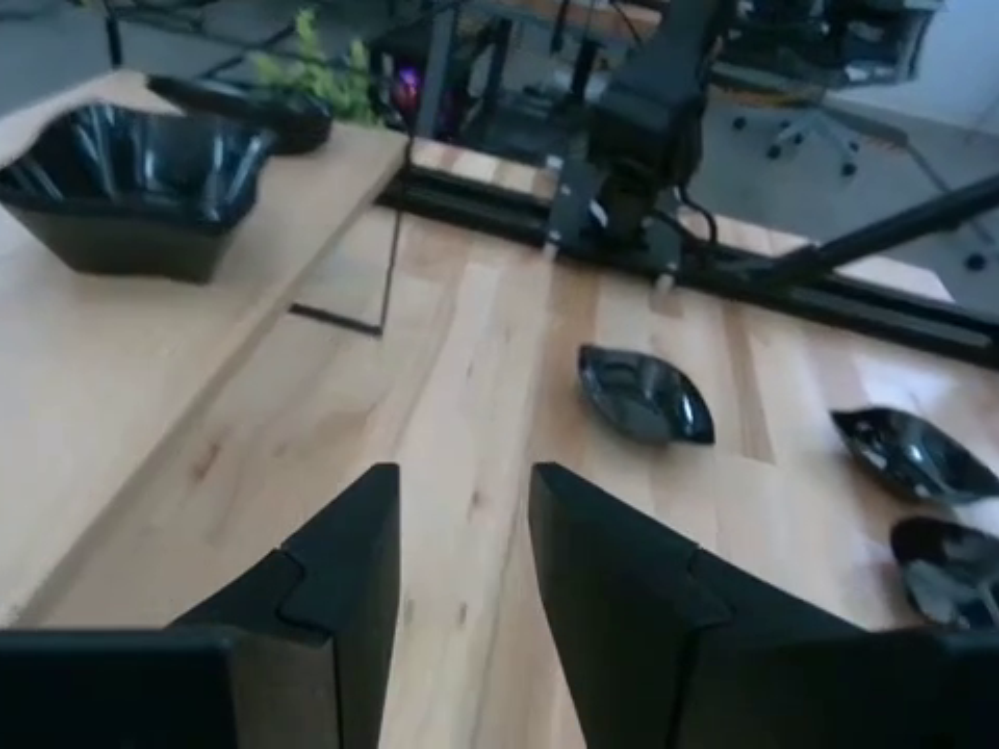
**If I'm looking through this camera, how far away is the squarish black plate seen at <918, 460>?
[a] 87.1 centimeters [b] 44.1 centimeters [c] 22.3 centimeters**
[b]

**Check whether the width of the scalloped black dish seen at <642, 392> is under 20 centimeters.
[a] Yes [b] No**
[a]

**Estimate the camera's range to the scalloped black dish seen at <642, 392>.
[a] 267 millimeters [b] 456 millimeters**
[b]

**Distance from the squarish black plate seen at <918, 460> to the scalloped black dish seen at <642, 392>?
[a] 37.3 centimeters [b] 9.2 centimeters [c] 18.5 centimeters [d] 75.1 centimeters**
[c]

